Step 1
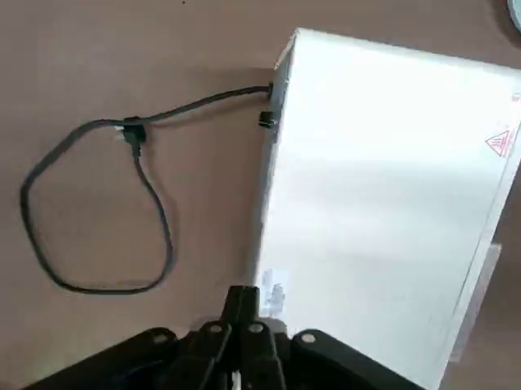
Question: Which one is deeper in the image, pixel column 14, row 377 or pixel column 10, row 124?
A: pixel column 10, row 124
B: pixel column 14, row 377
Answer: B

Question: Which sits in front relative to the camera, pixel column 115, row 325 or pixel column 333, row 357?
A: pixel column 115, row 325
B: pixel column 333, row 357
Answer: B

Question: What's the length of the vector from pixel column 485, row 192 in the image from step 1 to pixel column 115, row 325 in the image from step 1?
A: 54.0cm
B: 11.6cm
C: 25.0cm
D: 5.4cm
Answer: A

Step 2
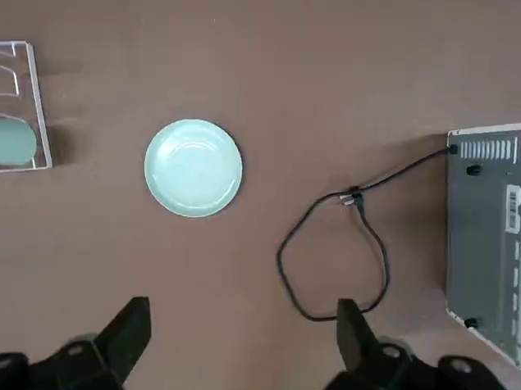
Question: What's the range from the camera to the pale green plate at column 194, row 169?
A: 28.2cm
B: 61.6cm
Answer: B

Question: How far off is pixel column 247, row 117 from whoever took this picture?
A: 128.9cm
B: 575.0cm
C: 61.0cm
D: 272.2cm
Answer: C

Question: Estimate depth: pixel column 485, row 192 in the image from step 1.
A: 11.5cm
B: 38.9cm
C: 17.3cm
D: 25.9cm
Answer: D

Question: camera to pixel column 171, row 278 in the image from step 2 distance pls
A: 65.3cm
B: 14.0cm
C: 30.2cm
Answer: A

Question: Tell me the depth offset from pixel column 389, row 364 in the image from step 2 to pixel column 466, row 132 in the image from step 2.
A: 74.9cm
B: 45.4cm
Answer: B

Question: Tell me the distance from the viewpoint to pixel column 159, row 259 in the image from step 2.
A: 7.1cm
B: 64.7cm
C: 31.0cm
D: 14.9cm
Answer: B

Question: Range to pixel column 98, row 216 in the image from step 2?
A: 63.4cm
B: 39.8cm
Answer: A

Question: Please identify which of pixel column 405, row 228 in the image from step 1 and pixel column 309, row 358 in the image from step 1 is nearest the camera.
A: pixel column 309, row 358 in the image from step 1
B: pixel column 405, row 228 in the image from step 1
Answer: A

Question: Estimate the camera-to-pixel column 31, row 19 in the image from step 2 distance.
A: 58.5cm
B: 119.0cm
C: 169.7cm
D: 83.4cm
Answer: A

